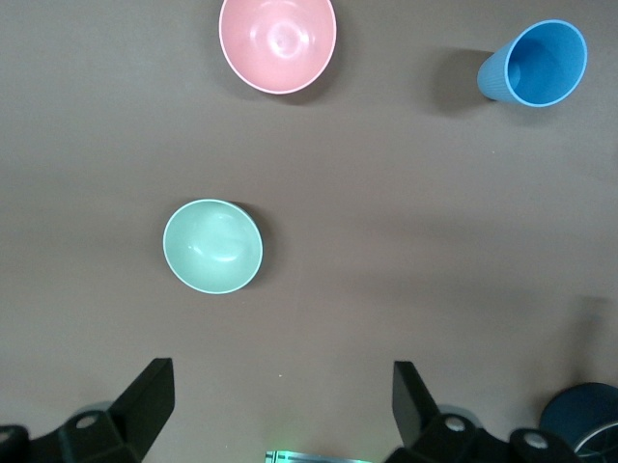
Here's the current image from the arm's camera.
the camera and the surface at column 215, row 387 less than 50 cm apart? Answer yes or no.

No.

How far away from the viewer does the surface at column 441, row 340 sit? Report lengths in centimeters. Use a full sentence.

Along the camera's viewing axis, the surface at column 441, row 340 is 59.7 cm out.

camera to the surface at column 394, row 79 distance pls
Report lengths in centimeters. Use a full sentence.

The surface at column 394, row 79 has a depth from the camera of 48.9 cm.

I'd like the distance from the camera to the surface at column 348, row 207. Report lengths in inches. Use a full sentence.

The depth of the surface at column 348, row 207 is 21.3 in.

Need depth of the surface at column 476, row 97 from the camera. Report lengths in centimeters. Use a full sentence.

The distance between the lens and the surface at column 476, row 97 is 49.3 cm.

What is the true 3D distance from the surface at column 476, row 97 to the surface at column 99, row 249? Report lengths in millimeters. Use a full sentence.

The direct distance between the surface at column 476, row 97 and the surface at column 99, row 249 works out to 587 mm.

